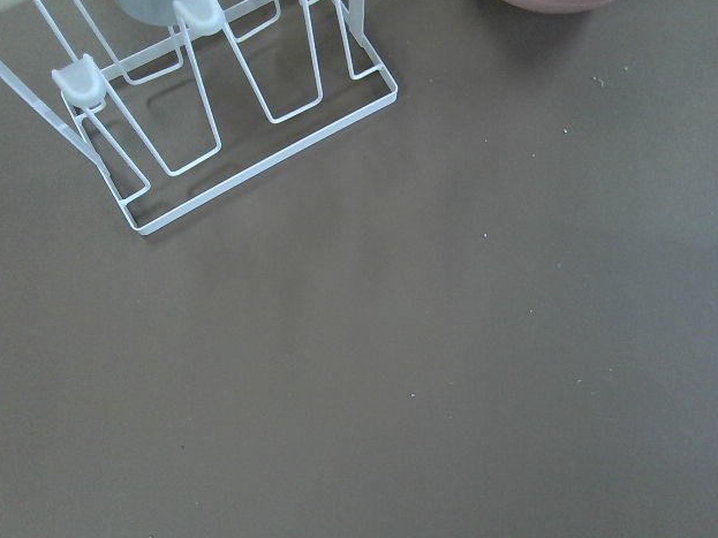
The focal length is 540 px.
<question>How far away from the viewer does the point at (446,263) sit, in inches?</question>
<answer>~15.8 inches</answer>
<question>Estimate the true distance between the point at (25,486) and the point at (227,191). (Unit: inches)</question>
<answer>~9.7 inches</answer>
<question>For my depth test, please say which of the point at (156,498) and the point at (511,189) is the farther object.</question>
<answer>the point at (511,189)</answer>
<question>How far is the point at (196,425) from the point at (508,305), in inches?</question>
<answer>~9.4 inches</answer>
<question>What depth would a depth sensor at the camera report for the point at (196,425), in inches?</question>
<answer>~14.6 inches</answer>
<question>distance from camera to the point at (508,305), in inches?</question>
<answer>~15.6 inches</answer>
<question>i need the depth for the point at (25,486)
(Unit: inches)</question>
<answer>~14.2 inches</answer>
